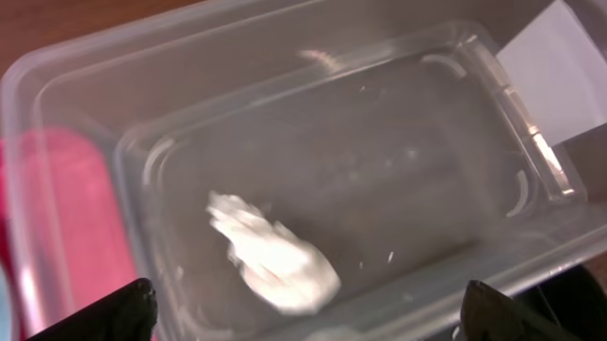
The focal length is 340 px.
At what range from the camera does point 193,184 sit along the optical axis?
0.250 meters

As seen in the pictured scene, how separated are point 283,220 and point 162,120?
116 mm

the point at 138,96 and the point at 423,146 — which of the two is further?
the point at 423,146

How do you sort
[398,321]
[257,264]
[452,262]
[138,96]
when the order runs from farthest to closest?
[452,262]
[138,96]
[257,264]
[398,321]

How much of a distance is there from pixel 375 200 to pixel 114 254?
184 millimetres

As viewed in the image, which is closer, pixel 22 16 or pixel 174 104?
pixel 174 104

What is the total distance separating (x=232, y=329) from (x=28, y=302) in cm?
12.0

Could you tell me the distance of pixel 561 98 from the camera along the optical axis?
224 mm

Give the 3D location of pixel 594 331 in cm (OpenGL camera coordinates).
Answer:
(18.7, -10.3, -21.3)

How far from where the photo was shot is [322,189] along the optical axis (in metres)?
0.253

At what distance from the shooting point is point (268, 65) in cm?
24.5

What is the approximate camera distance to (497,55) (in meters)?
0.261

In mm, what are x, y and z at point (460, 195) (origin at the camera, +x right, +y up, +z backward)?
(120, -19, -256)

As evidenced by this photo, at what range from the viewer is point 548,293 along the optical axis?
235 millimetres

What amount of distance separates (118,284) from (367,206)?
0.586 feet

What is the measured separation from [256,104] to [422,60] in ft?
0.476

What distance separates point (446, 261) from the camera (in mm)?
242

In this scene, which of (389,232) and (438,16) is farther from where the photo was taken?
(438,16)

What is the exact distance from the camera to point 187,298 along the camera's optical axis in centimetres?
22.6

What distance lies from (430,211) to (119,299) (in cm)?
22.1

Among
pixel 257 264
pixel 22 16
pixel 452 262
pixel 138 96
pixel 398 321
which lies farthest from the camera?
pixel 22 16

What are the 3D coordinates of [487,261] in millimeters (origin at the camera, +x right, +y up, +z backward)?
(128, -64, -233)

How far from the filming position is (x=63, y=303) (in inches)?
5.49
